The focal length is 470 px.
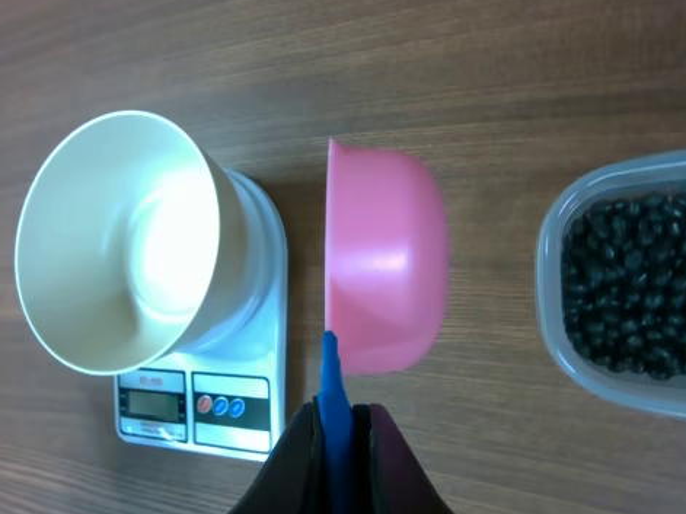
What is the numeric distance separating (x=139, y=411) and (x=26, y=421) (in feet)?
0.514

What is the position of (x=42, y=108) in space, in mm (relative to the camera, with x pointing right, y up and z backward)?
(-312, 155, -487)

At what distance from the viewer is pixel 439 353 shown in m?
0.317

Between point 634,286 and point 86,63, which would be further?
point 86,63

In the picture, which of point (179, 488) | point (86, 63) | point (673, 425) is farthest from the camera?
point (86, 63)

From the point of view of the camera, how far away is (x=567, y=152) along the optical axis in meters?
0.301

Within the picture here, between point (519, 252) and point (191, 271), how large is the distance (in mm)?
229

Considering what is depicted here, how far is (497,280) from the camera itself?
0.308 metres

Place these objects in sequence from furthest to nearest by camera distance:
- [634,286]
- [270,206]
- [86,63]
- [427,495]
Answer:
1. [86,63]
2. [270,206]
3. [634,286]
4. [427,495]

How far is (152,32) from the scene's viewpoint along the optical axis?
0.442 metres

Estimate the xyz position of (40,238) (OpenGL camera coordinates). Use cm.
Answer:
(-21.5, 1.4, -33.4)

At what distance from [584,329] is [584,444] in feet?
0.293

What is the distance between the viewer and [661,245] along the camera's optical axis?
228 millimetres

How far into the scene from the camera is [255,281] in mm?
330

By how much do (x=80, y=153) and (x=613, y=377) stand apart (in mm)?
357

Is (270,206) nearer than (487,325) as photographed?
No

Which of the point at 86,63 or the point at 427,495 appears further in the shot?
the point at 86,63

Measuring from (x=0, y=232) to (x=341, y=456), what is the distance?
54.8cm

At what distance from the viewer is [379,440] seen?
0.246ft

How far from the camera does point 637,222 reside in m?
0.238

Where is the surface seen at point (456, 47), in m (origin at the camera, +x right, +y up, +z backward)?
(0.081, 0.150, -0.335)

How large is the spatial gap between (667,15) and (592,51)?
0.046 metres

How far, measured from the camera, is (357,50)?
36.3cm
